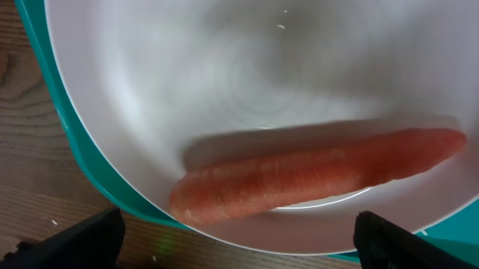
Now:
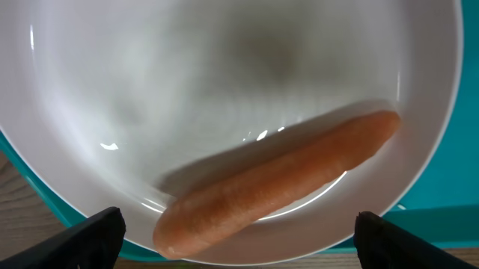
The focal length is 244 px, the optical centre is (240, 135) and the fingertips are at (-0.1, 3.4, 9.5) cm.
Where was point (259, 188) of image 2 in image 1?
[301, 173]
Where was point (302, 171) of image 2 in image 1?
[351, 167]
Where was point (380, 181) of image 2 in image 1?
[421, 199]
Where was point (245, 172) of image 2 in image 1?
[286, 155]
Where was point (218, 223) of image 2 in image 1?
[247, 198]
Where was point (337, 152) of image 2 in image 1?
[393, 157]
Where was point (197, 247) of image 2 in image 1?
[215, 218]
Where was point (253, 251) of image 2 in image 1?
[263, 237]
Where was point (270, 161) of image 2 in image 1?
[316, 150]
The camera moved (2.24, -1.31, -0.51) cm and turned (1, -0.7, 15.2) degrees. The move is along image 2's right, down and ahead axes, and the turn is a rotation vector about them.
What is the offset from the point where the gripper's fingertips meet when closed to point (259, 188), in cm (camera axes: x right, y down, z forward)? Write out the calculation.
Match in image 1: (301, 173)
Lens distortion: small
Without the rotation = (301, 173) rotated by (-1, 0.7, -15.2) degrees = (313, 160)
Disparity in x = 313 - 259 = 54 px
Pixels from centre = 313 - 240 = 73 px
Depth = (focal length * move right - pixels from centre * move ahead) / disparity = (244 * 2.24 - 73 * (-0.51)) / 54 = (546.56 - (-37.23)) / 54 = 583.79 / 54 = 10.8 cm
Right of the camera = (x - centre x) * depth / focal length = (259 - 240) * 10.8 / 244 = 0.8 cm
Down from the camera = (y - centre y) * depth / focal length = (188 - 135) * 10.8 / 244 = 2.3 cm
Offset = (right, down, depth) - fingertips = (0.8, 2.3, 10.8) - (-0.1, 3.4, 9.5) = (0.9, -1.1, 1.3) cm
Would the fingertips close on that exact spot? no
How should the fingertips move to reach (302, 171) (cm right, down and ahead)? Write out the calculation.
Match in image 1: (351, 167)
Lens distortion: small
Without the rotation = (351, 167) rotated by (-1, 0.7, -15.2) degrees = (360, 141)
Disparity in x = 360 - 302 = 58 px
Pixels from centre = 360 - 240 = 120 px
Depth = (focal length * move right - pixels from centre * move ahead) / disparity = (244 * 2.24 - 120 * (-0.51)) / 58 = (546.56 - (-61.2)) / 58 = 607.76 / 58 = 10.5 cm
Right of the camera = (x - centre x) * depth / focal length = (302 - 240) * 10.5 / 244 = 2.7 cm
Down from the camera = (y - centre y) * depth / focal length = (171 - 135) * 10.5 / 244 = 1.5 cm
Offset = (right, down, depth) - fingertips = (2.7, 1.5, 10.5) - (-0.1, 3.4, 9.5) = (2.8, -1.9, 1.0) cm
Would the fingertips close on that exact spot? no
